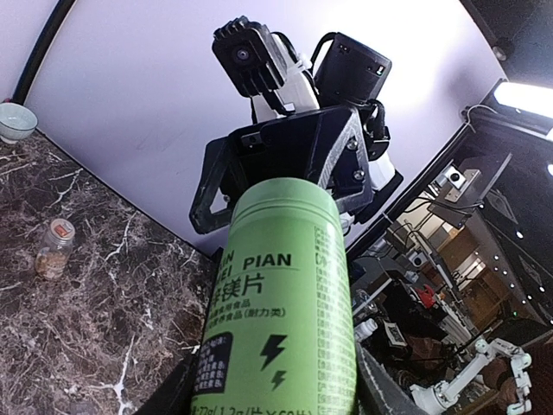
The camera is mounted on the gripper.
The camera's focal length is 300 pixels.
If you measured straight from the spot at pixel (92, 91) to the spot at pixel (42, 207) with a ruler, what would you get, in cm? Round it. 33
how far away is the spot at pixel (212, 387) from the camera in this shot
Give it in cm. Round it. 6
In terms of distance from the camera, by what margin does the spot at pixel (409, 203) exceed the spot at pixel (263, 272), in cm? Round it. 65
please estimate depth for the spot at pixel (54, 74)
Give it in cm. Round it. 57
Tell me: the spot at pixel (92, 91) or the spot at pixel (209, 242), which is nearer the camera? spot at pixel (92, 91)
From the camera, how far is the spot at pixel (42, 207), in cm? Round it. 44
